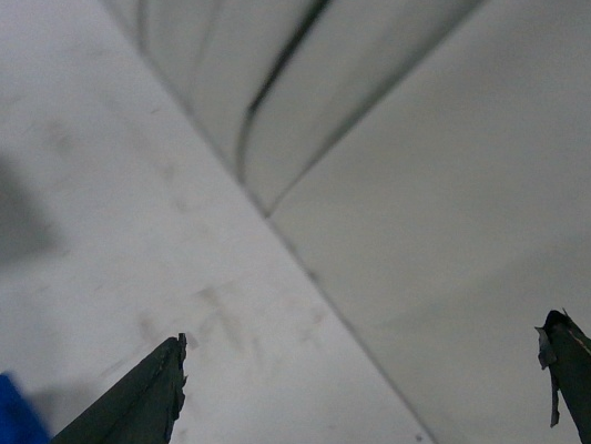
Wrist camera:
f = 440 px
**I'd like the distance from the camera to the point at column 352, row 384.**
About 39.9 cm

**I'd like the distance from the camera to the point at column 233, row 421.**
About 32.9 cm

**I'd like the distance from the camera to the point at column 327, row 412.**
About 37.2 cm

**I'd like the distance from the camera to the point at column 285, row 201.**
About 39.7 cm

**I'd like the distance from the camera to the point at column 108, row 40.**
About 46.5 cm

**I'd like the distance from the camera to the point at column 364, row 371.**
About 41.2 cm

